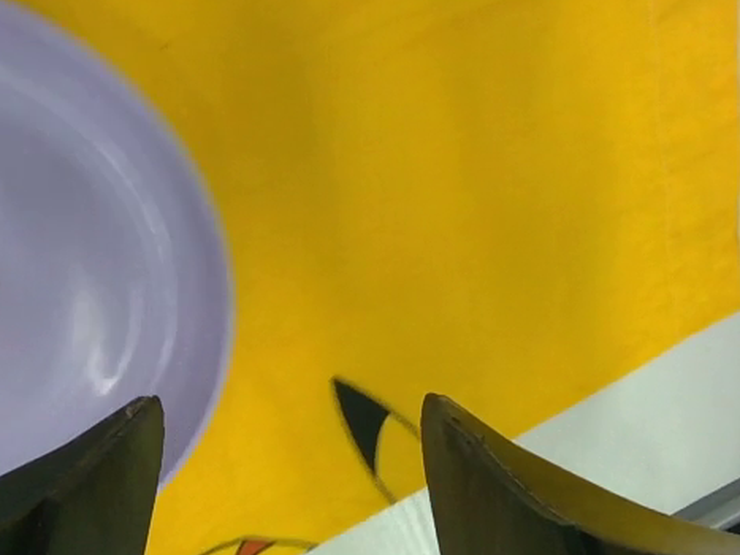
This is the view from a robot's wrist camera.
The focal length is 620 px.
<question>What distance along the pointing axis separates the jaws from the yellow cloth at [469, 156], in centimeters?</question>
<answer>13.1 centimeters</answer>
<question>Which way is the yellow cloth from the gripper, left or right?</question>
<answer>Right</answer>
